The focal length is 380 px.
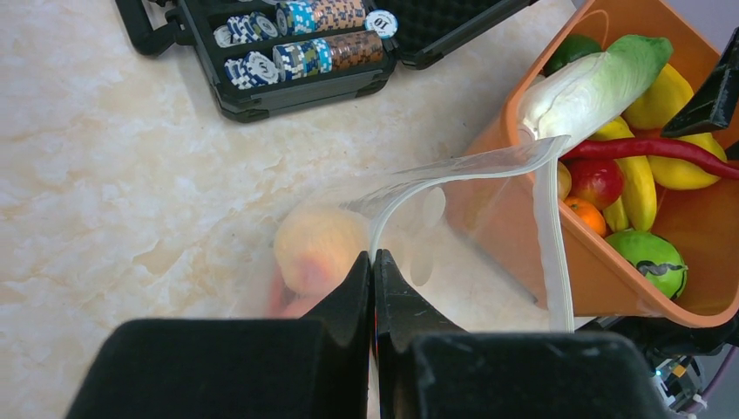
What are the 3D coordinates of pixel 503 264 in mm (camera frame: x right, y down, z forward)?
(151, 65, 445)

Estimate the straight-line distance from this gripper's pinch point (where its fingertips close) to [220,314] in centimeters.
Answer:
26.1

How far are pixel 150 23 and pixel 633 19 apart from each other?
23.45 inches

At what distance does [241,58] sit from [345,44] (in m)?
0.11

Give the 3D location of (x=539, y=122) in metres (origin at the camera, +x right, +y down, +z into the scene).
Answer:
(0.145, -0.077, 0.331)

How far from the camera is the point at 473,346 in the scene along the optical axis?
3.3cm

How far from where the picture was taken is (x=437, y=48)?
44.8 centimetres

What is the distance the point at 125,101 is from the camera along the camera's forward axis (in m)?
0.39

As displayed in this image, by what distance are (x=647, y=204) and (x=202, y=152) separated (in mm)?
530

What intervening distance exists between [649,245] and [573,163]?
5.93 inches

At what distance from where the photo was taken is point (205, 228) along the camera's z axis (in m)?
0.37

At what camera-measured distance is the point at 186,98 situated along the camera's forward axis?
40.8cm

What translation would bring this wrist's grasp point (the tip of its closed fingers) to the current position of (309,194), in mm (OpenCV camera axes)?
(-73, -36, 268)

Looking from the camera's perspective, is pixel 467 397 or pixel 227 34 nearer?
pixel 467 397

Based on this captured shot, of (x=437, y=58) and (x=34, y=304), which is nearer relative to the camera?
(x=34, y=304)

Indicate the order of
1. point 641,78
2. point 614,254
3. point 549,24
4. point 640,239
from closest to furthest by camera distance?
point 614,254 → point 640,239 → point 641,78 → point 549,24

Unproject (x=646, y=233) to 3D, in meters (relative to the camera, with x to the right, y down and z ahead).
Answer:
(0.272, 0.024, 0.374)

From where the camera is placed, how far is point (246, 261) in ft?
1.23

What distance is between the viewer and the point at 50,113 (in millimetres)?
360

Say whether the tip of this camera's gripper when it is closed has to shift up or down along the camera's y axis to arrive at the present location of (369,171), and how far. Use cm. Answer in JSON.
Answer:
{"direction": "up", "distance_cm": 6.5}

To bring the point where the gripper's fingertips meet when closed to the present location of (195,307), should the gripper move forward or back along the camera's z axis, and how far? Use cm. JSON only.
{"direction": "forward", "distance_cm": 19.7}

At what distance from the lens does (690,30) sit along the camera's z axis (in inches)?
18.45

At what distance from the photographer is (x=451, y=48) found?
18.24 inches

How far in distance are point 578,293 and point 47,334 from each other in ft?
1.56

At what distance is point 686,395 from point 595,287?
0.30 meters

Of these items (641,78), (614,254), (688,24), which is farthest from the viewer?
(688,24)

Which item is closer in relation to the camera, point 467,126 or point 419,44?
point 419,44
